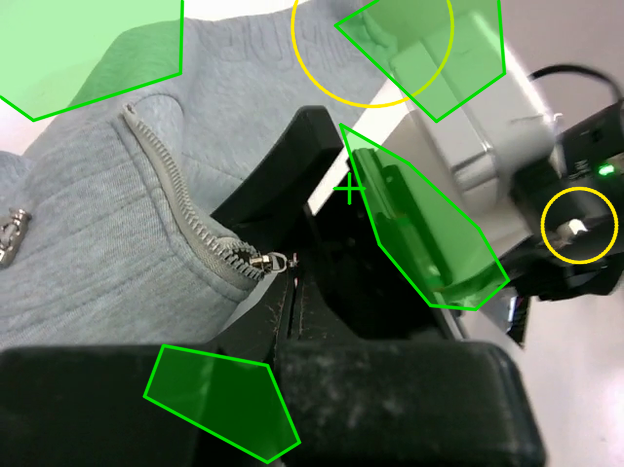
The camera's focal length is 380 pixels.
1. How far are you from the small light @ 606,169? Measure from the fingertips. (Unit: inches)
4.9
